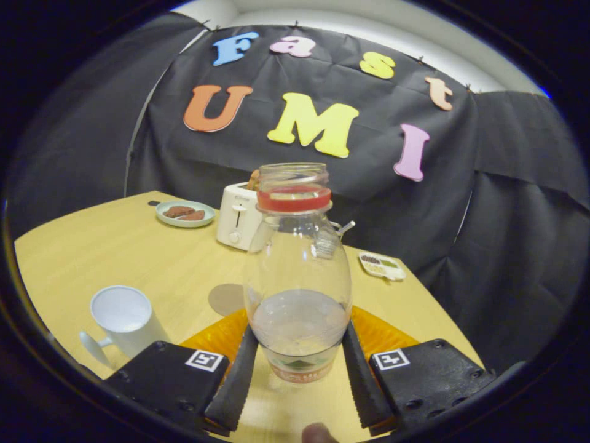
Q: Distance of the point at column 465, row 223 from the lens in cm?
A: 79.5 cm
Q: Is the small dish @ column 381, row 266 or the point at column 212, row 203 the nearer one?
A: The small dish @ column 381, row 266
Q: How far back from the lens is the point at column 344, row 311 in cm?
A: 9.5 cm
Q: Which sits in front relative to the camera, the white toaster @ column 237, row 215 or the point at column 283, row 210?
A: The point at column 283, row 210
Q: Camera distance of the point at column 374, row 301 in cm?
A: 39.8 cm
